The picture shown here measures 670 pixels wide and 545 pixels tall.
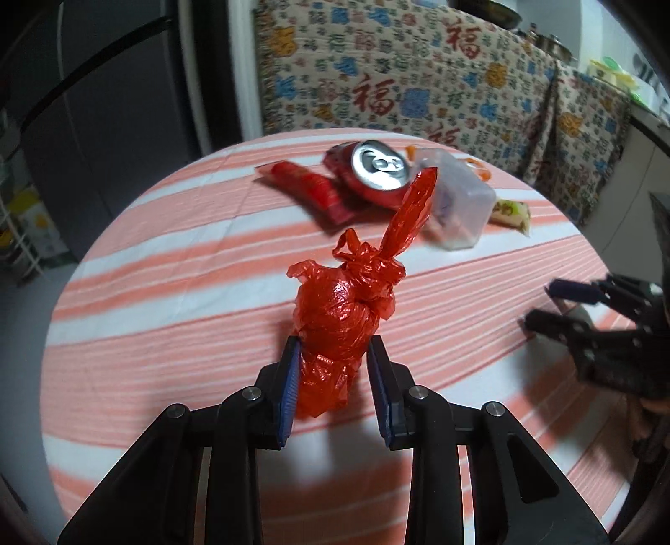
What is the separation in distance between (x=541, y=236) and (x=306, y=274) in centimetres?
28.3

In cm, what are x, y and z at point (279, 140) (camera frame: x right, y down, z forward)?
(-8.2, -20.7, 34.8)

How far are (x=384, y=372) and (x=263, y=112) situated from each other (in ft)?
2.29

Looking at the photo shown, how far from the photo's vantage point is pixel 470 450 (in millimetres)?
61

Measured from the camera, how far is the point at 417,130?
640mm

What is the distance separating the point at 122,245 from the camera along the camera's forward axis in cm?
20.1

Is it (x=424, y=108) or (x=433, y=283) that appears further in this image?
(x=424, y=108)

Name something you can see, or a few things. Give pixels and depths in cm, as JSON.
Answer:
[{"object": "knotted red plastic bag", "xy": [341, 319], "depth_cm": 10.2}, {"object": "striped tablecloth", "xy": [168, 294], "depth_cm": 16.5}]

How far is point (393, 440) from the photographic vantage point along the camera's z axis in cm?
6.4

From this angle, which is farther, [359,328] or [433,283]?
[433,283]

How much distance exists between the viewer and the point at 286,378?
8.4 centimetres

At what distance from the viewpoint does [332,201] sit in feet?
0.67

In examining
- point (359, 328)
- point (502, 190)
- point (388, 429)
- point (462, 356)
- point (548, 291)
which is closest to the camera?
point (388, 429)

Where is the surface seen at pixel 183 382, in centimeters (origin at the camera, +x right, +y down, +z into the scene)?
(-8.8, 6.2, 12.5)

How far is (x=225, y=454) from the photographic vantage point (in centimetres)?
5.0

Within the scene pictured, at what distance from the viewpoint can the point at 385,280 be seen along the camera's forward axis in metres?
0.11

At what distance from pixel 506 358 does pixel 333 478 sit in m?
0.13

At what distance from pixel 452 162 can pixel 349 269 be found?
152 mm
